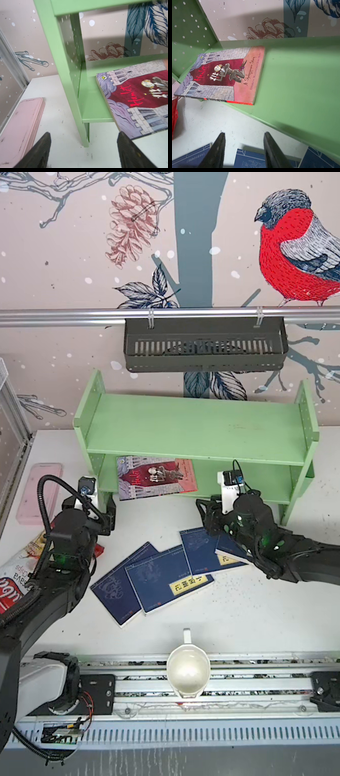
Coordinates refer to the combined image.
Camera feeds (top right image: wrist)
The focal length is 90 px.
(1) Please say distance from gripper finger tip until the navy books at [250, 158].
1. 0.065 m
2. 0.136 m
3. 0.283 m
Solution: 2. 0.136 m
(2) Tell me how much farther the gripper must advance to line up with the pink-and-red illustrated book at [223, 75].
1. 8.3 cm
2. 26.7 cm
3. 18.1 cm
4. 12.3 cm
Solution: 4. 12.3 cm
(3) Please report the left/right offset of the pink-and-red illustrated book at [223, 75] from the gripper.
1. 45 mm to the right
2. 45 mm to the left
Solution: 2. 45 mm to the left
